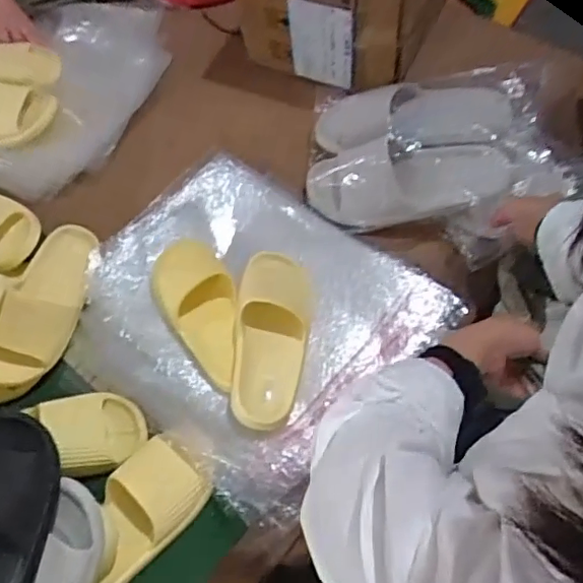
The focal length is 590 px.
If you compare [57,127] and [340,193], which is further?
[57,127]

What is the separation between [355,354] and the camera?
2.553 ft

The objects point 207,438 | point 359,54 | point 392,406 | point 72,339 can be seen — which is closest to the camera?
point 392,406

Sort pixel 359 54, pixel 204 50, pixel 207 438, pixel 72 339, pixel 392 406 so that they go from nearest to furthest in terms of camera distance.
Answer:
pixel 392 406, pixel 207 438, pixel 72 339, pixel 359 54, pixel 204 50

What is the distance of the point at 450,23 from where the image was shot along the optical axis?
1141 millimetres

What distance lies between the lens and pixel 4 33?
1.012 metres

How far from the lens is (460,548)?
0.749ft

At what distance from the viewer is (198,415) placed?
2.460ft

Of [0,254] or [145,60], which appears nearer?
[0,254]

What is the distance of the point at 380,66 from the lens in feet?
3.263

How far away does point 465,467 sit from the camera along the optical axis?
1.031 feet

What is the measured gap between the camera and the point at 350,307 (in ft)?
2.637

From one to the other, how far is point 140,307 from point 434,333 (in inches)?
15.88

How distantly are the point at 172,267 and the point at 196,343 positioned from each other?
0.386ft

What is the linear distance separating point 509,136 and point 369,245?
9.60 inches

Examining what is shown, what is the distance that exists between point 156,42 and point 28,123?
24.7cm

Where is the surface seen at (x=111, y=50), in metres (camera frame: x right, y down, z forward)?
(-0.312, -0.418, 1.017)

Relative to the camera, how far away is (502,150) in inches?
32.25

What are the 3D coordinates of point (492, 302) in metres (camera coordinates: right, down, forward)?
(0.271, 0.014, 0.793)

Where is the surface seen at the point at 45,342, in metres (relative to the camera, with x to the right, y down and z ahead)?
(-0.323, 0.067, 0.770)

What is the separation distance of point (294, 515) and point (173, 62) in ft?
2.534

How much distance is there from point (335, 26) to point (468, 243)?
378 mm

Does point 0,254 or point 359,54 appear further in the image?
point 359,54
